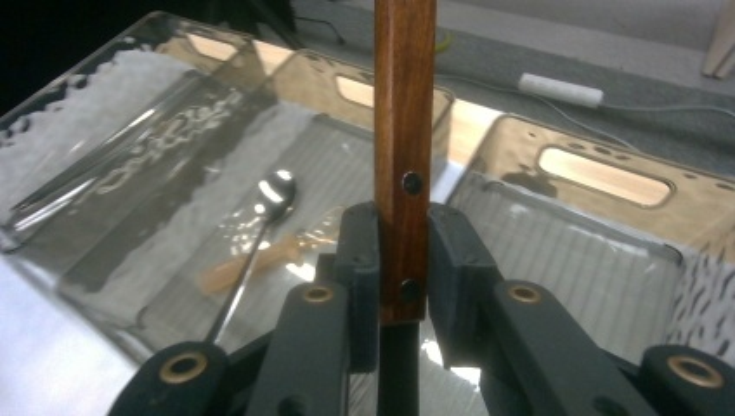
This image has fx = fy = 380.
Q1. which of the surface at [92, 351] and the riveted handle near [403, 104] does the camera see from farther away
1: the riveted handle near [403, 104]
2: the surface at [92, 351]
A1. 2

Q2. Estimate the camera's range to the surface at [179, 328].
1: 29 centimetres
2: 16 centimetres
A2. 1

Q3. Compared with the surface at [151, 110], is the surface at [288, 91] closer to the camera?
1: Yes
2: No
A3. 1

Q4. how far away is the surface at [444, 153] from the camera in this shot
1: 146 centimetres
2: 33 centimetres
3: 88 centimetres
4: 54 centimetres
A4. 2

Q5. How far back from the lens is the surface at [422, 231]?
1: 18 centimetres
2: 4 centimetres
3: 9 centimetres
A5. 3

